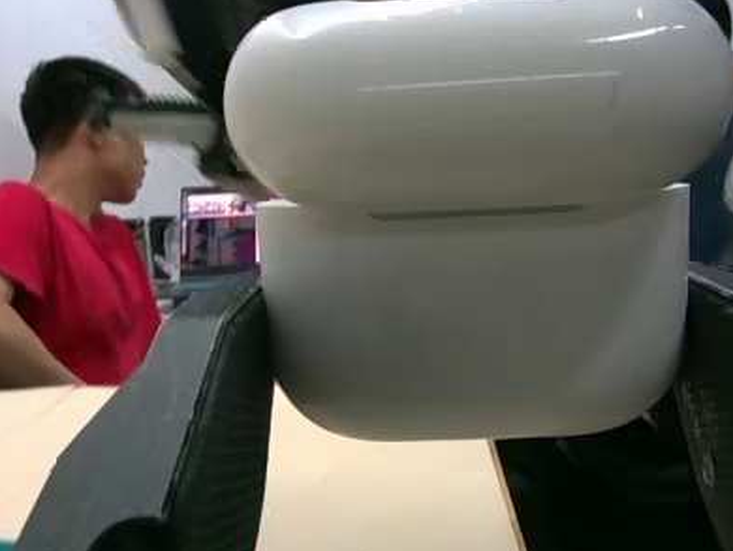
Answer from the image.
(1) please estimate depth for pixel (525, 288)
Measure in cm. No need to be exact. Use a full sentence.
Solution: The z-distance from the camera to pixel (525, 288) is 8 centimetres.
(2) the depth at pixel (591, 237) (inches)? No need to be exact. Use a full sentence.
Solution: The distance from the camera to pixel (591, 237) is 3 inches.
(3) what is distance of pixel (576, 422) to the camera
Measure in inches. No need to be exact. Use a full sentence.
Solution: The z-distance from the camera to pixel (576, 422) is 3 inches.
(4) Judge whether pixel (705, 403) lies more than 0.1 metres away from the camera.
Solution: no
